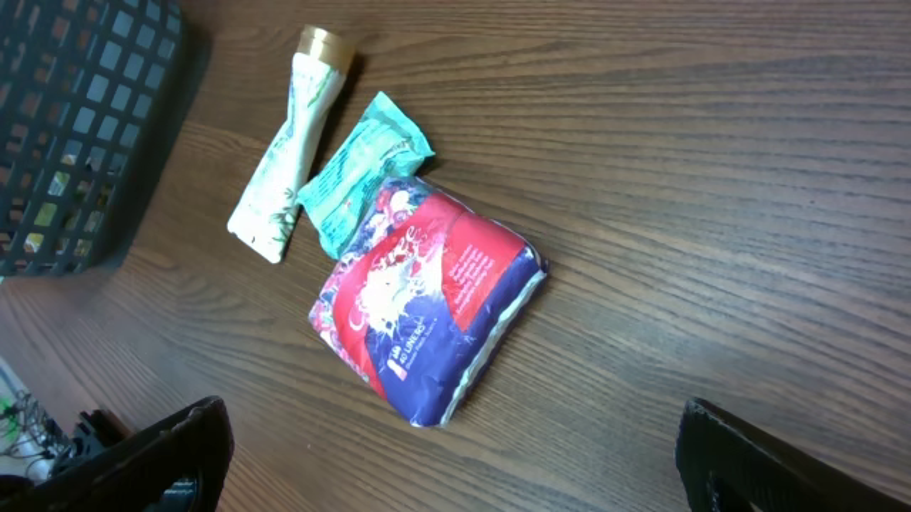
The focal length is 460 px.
The forward offset of the tube near (264, 218) from the gripper's fingertips along the gripper's axis is 33 cm.
The purple package near (437, 275) is located 19 cm from the end effector's fingertips.
Lining my fingers up with the tube near (264, 218) takes a sideways move of 18 cm to the left.
